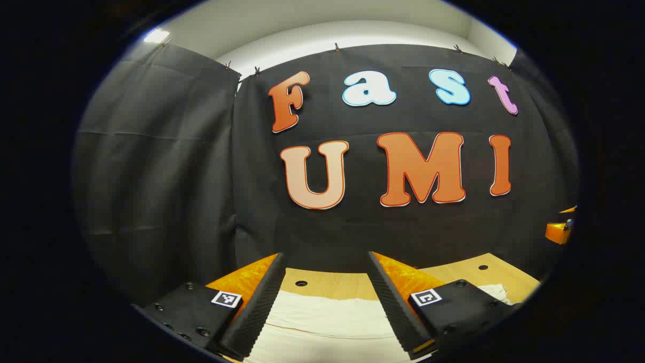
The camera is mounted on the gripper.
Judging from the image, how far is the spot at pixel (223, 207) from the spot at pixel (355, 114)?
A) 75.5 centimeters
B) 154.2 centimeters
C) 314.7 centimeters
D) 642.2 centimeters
A)
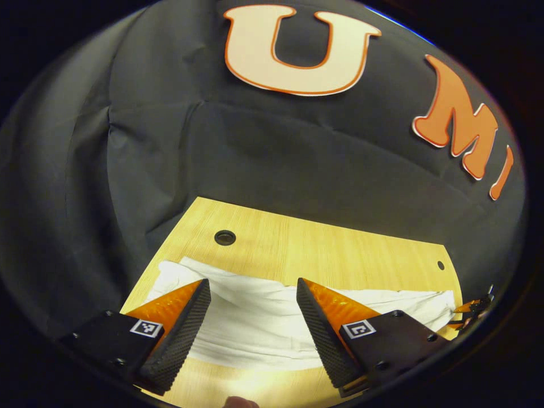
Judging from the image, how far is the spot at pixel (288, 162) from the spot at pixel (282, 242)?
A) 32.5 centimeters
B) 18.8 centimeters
B)
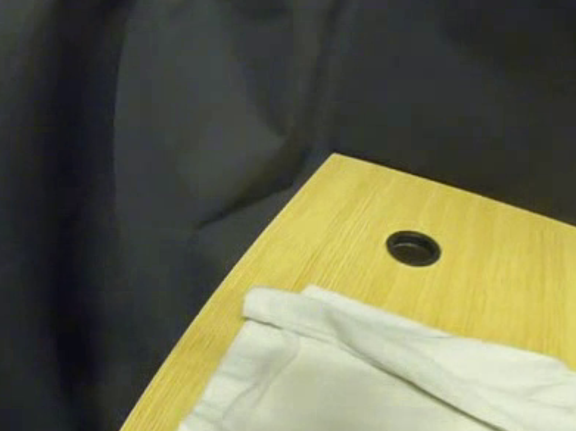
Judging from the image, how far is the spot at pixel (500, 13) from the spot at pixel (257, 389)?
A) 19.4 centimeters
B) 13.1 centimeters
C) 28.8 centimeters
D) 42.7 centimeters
D)
